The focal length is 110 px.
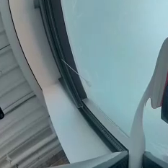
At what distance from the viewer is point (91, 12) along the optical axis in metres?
0.344

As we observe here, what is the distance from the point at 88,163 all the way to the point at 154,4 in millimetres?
228

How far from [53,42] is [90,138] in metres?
0.623

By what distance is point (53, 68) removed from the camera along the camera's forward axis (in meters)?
1.429

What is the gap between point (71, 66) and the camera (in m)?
0.781

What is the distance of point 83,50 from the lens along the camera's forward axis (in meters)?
0.542

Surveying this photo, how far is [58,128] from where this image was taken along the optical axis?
0.869m

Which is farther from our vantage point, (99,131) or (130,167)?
(99,131)

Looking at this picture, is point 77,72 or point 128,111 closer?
point 128,111

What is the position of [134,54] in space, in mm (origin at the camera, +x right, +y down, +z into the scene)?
(106, -70, 226)

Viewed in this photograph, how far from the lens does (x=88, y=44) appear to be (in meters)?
0.460

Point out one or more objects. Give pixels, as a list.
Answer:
- window glass (147, 6)
- squeegee (147, 99)

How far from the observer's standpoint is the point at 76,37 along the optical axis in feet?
1.897

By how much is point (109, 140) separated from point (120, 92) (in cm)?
35.6

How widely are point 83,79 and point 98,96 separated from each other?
0.190 meters

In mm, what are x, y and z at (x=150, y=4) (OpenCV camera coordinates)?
(91, -140, 142)

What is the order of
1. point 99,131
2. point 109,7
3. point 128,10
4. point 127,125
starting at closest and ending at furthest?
point 128,10 → point 109,7 → point 127,125 → point 99,131

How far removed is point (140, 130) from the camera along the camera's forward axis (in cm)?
8.9
